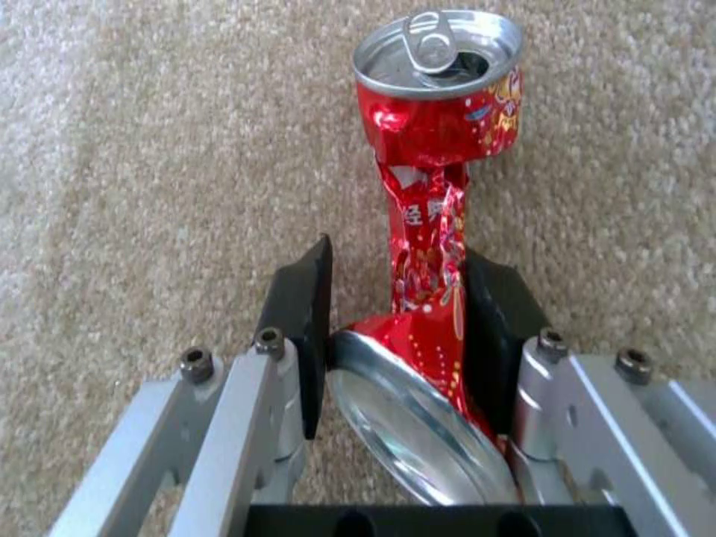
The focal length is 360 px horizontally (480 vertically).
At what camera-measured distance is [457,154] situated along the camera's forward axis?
0.113m
